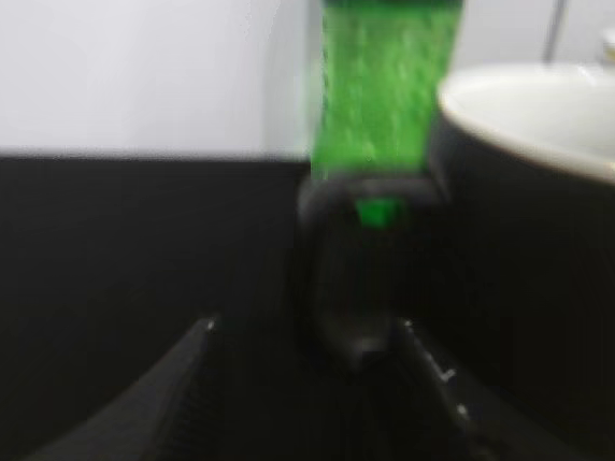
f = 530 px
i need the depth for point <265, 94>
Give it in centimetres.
I'd say 27.4 centimetres.

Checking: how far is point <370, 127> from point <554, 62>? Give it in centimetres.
Looks like 12.5 centimetres.

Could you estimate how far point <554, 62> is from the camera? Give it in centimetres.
It's about 27.8 centimetres away.

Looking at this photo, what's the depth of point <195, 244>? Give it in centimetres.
Roughly 21.2 centimetres from the viewpoint.

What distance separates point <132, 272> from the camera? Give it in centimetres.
Depth: 19.4 centimetres.

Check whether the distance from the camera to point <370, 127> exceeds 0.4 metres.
No

